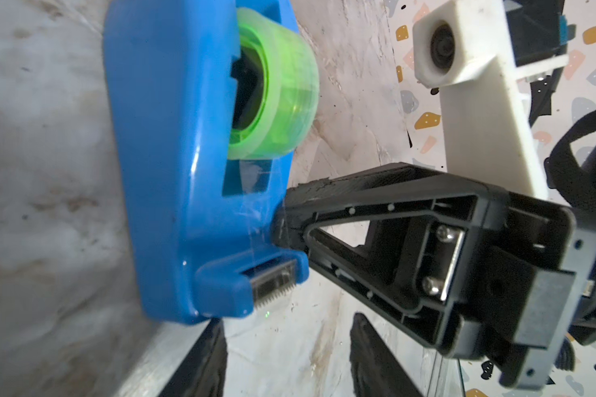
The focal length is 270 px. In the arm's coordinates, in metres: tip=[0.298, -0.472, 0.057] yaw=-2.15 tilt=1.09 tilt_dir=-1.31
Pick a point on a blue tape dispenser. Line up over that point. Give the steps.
Blue tape dispenser: at (162, 132)
Going straight down, the gripper lands at: (213, 313)
Offset right in the picture ≈ -0.047 m
Offset up in the picture ≈ 0.055 m
Picture right, in the arm's axes = (cos(yaw), sin(yaw)) = (cos(-2.15), sin(-2.15)) = (-0.547, -0.837)
Picture up, in the arm's axes = (-sin(yaw), cos(yaw)) = (0.837, -0.547)
Move = offset right * picture right + offset up * picture up = -0.047 * (-0.547, -0.837) + 0.055 * (0.837, -0.547) = (0.072, 0.009) m
Goal = tip + move = (0.298, -0.472) + (0.072, 0.009) = (0.370, -0.463) m
Length of the move = sqrt(0.072^2 + 0.009^2) = 0.073 m
Already lined up (within 0.02 m)? 0.073 >= 0.02, so no
